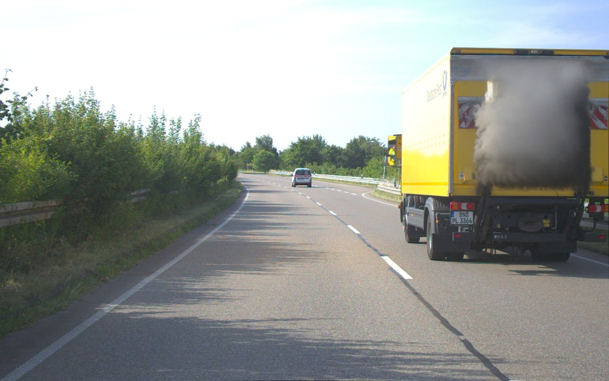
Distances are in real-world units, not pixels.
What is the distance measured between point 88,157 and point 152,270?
7.36 feet

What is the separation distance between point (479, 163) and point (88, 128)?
8.40 m

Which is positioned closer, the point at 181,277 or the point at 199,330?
the point at 199,330

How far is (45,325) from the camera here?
1069 cm

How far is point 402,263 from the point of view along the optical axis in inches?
728

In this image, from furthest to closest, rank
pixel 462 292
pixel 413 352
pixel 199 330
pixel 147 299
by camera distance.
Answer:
pixel 462 292, pixel 147 299, pixel 199 330, pixel 413 352

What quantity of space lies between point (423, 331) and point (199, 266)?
25.0 feet

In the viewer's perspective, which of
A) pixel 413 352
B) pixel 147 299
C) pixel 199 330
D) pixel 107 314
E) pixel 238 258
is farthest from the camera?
pixel 238 258

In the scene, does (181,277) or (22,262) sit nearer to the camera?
(22,262)

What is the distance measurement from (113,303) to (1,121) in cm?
395

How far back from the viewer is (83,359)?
8.93 m

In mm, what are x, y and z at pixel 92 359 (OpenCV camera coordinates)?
(-1722, 1408, 8912)

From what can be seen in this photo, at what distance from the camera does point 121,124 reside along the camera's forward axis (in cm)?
2106

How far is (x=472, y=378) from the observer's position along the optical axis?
8184mm

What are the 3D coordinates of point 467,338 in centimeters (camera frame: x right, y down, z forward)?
(156, 142, 1024)

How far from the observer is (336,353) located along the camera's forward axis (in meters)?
9.31

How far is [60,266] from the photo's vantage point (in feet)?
49.4

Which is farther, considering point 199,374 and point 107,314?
point 107,314

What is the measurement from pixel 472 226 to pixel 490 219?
2564 millimetres

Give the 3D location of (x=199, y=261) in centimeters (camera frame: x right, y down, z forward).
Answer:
(-176, 126, 1851)

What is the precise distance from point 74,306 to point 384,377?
16.3ft

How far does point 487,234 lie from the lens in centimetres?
1577

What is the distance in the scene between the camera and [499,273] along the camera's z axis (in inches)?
666
